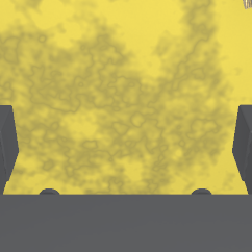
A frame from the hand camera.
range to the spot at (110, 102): 20.7 cm.
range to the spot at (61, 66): 19.7 cm.
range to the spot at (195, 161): 22.4 cm.
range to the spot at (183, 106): 20.8 cm.
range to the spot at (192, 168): 22.6 cm.
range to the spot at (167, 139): 21.8 cm.
